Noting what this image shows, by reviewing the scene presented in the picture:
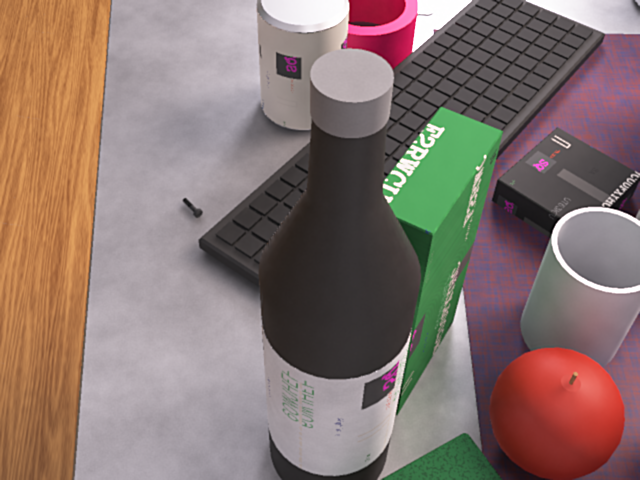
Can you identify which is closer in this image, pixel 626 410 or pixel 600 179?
pixel 626 410

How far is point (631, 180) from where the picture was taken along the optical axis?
0.641 m

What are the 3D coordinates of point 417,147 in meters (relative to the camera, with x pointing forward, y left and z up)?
(0.431, -0.052, 0.049)

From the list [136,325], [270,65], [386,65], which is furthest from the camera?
[270,65]

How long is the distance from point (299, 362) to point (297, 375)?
13 millimetres

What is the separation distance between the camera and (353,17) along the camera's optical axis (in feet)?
2.656

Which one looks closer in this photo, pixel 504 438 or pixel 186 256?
pixel 504 438

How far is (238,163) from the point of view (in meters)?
0.684

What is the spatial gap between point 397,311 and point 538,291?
0.209m

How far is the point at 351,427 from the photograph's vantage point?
42.4cm

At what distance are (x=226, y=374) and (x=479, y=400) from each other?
17.2 centimetres

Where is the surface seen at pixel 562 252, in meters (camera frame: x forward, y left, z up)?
(0.557, -0.166, -0.009)

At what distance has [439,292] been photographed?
0.479m

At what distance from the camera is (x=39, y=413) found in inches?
49.32

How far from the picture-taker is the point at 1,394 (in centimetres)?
127.2

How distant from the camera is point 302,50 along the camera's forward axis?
640 millimetres

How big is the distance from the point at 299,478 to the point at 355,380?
0.415ft
